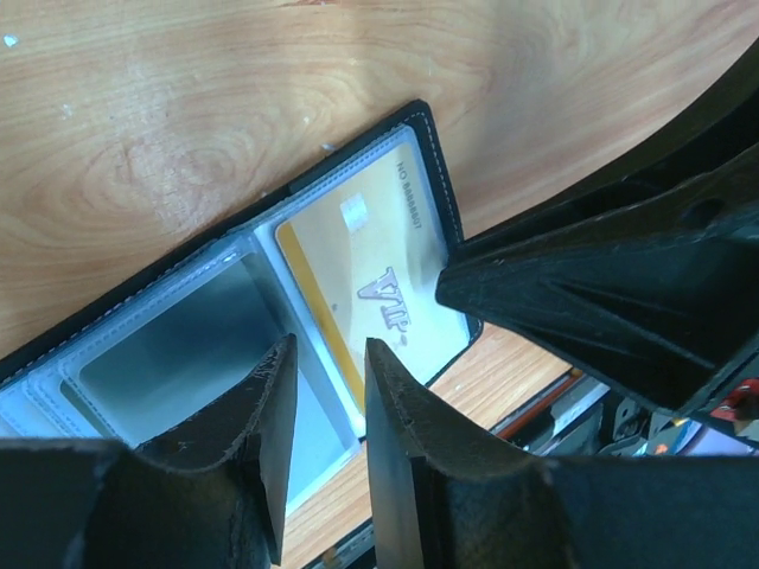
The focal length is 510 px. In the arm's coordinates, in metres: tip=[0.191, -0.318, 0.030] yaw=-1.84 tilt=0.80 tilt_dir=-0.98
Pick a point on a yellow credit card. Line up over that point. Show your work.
Yellow credit card: at (362, 242)
Going straight down, the gripper lands at: (309, 335)
Offset right in the picture ≈ 0.019 m
Offset up in the picture ≈ 0.027 m
Picture right, in the arm's axes = (cos(yaw), sin(yaw)) = (cos(-1.84), sin(-1.84)) = (-0.266, -0.964)
Picture up, in the arm's axes = (-sin(yaw), cos(yaw)) = (0.964, -0.266)
Move = offset right × picture right + offset up × picture up = 0.019 × (-0.266, -0.964) + 0.027 × (0.964, -0.266) = (0.021, -0.025) m
Target = tip + move = (0.191, -0.318) + (0.021, -0.025) = (0.212, -0.343) m
Distance to move = √(0.021² + (-0.025)²) = 0.033 m
Lined up already (within 0.02 m)? 0.033 ≥ 0.02, so no
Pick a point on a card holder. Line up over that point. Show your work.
Card holder: at (317, 269)
Going straight down, the gripper lands at: (309, 335)
Offset right in the picture ≈ 0.003 m
Offset up in the picture ≈ 0.020 m
Picture right, in the arm's axes = (cos(yaw), sin(yaw)) = (cos(-1.84), sin(-1.84)) = (-0.266, -0.964)
Picture up, in the arm's axes = (-sin(yaw), cos(yaw)) = (0.964, -0.266)
Move = offset right × picture right + offset up × picture up = 0.003 × (-0.266, -0.964) + 0.020 × (0.964, -0.266) = (0.018, -0.008) m
Target = tip + move = (0.191, -0.318) + (0.018, -0.008) = (0.209, -0.326) m
Distance to move = √(0.018² + (-0.008)²) = 0.01970 m
Lined up already (within 0.02 m)? 0.01970 < 0.02, so yes
